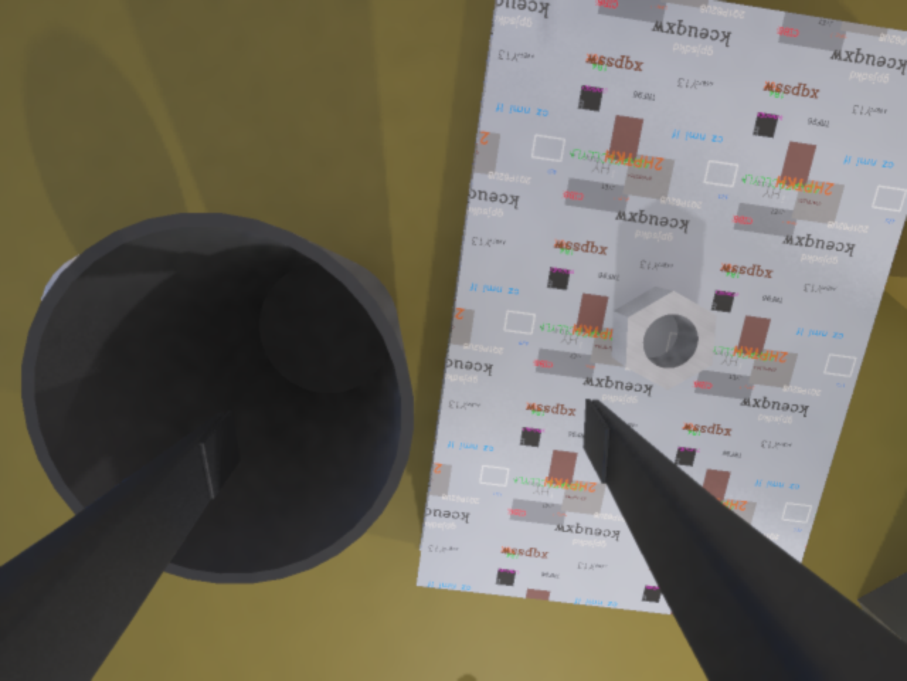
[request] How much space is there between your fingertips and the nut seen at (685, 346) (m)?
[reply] 0.115 metres
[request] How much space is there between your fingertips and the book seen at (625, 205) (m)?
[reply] 0.119 metres
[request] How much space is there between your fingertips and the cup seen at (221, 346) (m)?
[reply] 0.094 metres
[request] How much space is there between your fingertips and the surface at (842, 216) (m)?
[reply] 0.183 metres
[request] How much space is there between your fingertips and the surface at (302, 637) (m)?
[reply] 0.182 metres
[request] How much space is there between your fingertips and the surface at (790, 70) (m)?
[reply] 0.186 metres
